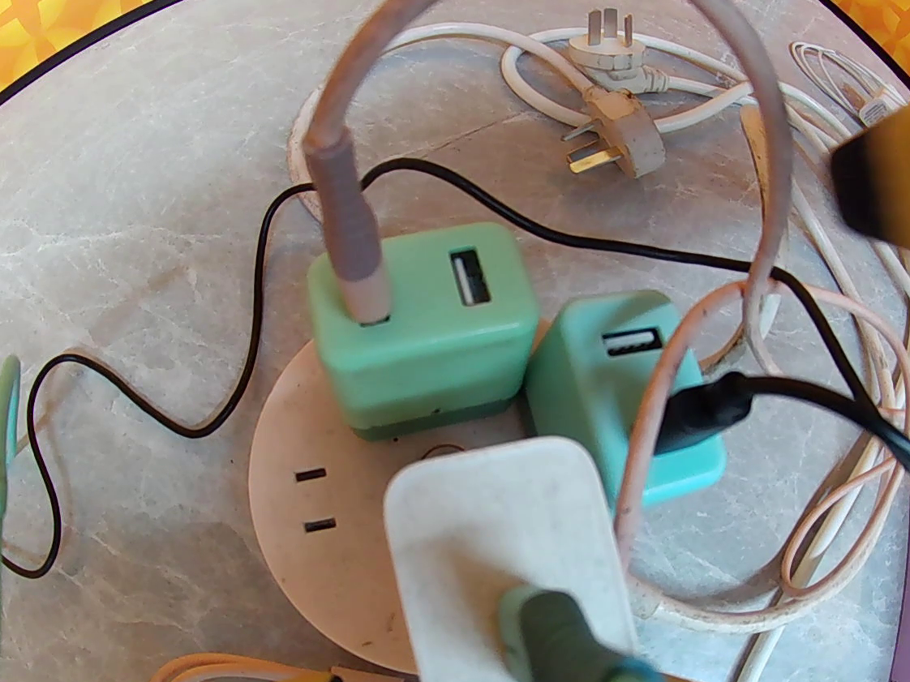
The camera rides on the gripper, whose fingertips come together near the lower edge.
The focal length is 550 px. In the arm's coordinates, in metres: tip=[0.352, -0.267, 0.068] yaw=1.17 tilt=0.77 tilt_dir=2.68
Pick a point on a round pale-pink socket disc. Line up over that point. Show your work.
Round pale-pink socket disc: at (297, 504)
Spot straight below the gripper: (438, 670)
Gap right in the image ≈ -0.033 m
Gap up in the image ≈ 0.035 m
Image right, in the arm's axes = (cos(yaw), sin(yaw)) = (cos(1.17), sin(1.17)) = (0.390, 0.921)
Image up, in the arm's axes = (-sin(yaw), cos(yaw)) = (-0.921, 0.390)
Move = gap right * image right + gap up * image up = -0.033 * (0.390, 0.921) + 0.035 * (-0.921, 0.390) = (-0.045, -0.017) m
Target = tip + move = (0.352, -0.267) + (-0.045, -0.017) = (0.307, -0.284) m
Distance to move = sqrt((-0.045)^2 + (-0.017)^2) = 0.048 m
Lined up before the move (within 0.02 m)? 0.048 >= 0.02, so no
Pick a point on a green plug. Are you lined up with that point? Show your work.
Green plug: at (426, 342)
Spot straight below the gripper: (438, 670)
Gap right in the image ≈ -0.004 m
Gap up in the image ≈ 0.056 m
Image right, in the arm's axes = (cos(yaw), sin(yaw)) = (cos(1.17), sin(1.17)) = (0.390, 0.921)
Image up, in the arm's axes = (-sin(yaw), cos(yaw)) = (-0.921, 0.390)
Move = gap right * image right + gap up * image up = -0.004 * (0.390, 0.921) + 0.056 * (-0.921, 0.390) = (-0.053, 0.018) m
Target = tip + move = (0.352, -0.267) + (-0.053, 0.018) = (0.299, -0.249) m
Distance to move = sqrt((-0.053)^2 + 0.018^2) = 0.056 m
Lined up (within 0.02 m)? 0.056 >= 0.02, so no
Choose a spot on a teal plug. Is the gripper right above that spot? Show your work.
Teal plug: at (597, 391)
Spot straight below the gripper: (438, 670)
Gap right in the image ≈ 0.026 m
Gap up in the image ≈ 0.049 m
Image right, in the arm's axes = (cos(yaw), sin(yaw)) = (cos(1.17), sin(1.17)) = (0.390, 0.921)
Image up, in the arm's axes = (-sin(yaw), cos(yaw)) = (-0.921, 0.390)
Move = gap right * image right + gap up * image up = 0.026 * (0.390, 0.921) + 0.049 * (-0.921, 0.390) = (-0.035, 0.043) m
Target = tip + move = (0.352, -0.267) + (-0.035, 0.043) = (0.317, -0.224) m
Distance to move = sqrt((-0.035)^2 + 0.043^2) = 0.055 m
Lined up (within 0.02 m)? 0.055 >= 0.02, so no
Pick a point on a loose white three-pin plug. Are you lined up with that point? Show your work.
Loose white three-pin plug: at (618, 139)
Spot straight below the gripper: (438, 670)
Gap right in the image ≈ 0.064 m
Gap up in the image ≈ 0.166 m
Image right, in the arm's axes = (cos(yaw), sin(yaw)) = (cos(1.17), sin(1.17)) = (0.390, 0.921)
Image up, in the arm's axes = (-sin(yaw), cos(yaw)) = (-0.921, 0.390)
Move = gap right * image right + gap up * image up = 0.064 * (0.390, 0.921) + 0.166 * (-0.921, 0.390) = (-0.128, 0.124) m
Target = tip + move = (0.352, -0.267) + (-0.128, 0.124) = (0.224, -0.143) m
Distance to move = sqrt((-0.128)^2 + 0.124^2) = 0.178 m
Lined up (within 0.02 m)? 0.178 >= 0.02, so no
